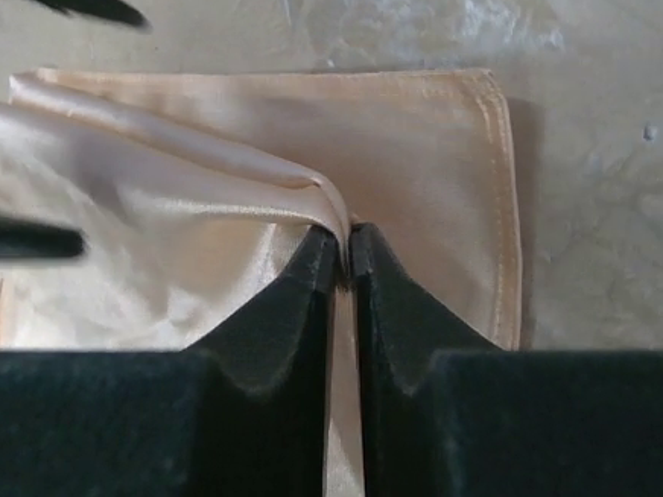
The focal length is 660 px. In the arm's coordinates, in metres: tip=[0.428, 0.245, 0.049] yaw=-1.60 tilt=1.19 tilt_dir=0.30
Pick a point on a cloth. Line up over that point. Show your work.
Cloth: pixel (196, 164)
Going straight down, the gripper lands at: (420, 241)
Offset right in the picture ≈ -0.085 m
Offset up in the picture ≈ 0.030 m
Picture right, in the arm's axes = (cos(yaw), sin(yaw)) = (cos(-1.60), sin(-1.60)) = (-0.029, -1.000)
Picture up, in the arm's axes = (-sin(yaw), cos(yaw)) = (1.000, -0.029)
Move = offset right * picture right + offset up * picture up = -0.085 * (-0.029, -1.000) + 0.030 * (1.000, -0.029) = (0.032, 0.084) m
Goal = tip + move = (0.428, 0.245) + (0.032, 0.084) = (0.460, 0.329) m
Distance to move = sqrt(0.032^2 + 0.084^2) = 0.090 m
Already lined up (within 0.02 m)? 0.090 >= 0.02, so no
